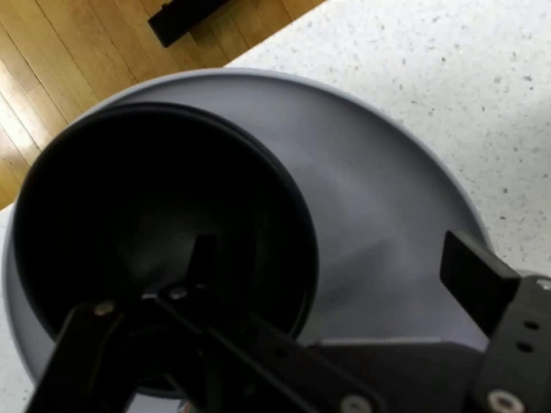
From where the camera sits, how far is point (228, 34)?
102.9cm

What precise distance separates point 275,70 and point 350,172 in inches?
2.42

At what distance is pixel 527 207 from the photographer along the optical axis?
0.210 meters

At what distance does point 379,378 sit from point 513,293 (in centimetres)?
6.1

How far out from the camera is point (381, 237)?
21.5 centimetres

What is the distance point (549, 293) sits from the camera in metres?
0.117

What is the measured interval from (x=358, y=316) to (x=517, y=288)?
0.369 ft

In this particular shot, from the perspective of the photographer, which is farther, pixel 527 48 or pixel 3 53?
pixel 3 53

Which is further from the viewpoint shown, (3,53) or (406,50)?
(3,53)

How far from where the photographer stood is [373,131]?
0.650 ft

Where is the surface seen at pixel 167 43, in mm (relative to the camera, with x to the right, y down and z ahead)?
(-257, -387, 987)

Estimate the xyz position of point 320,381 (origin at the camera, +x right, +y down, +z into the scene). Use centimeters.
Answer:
(0.8, 3.1, 7.6)

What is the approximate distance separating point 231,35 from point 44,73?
52.2 cm

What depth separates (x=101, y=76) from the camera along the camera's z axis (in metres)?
1.086

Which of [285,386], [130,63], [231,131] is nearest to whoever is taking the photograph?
[285,386]

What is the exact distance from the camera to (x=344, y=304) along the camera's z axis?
0.227 meters

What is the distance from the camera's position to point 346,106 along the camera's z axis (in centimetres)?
19.5
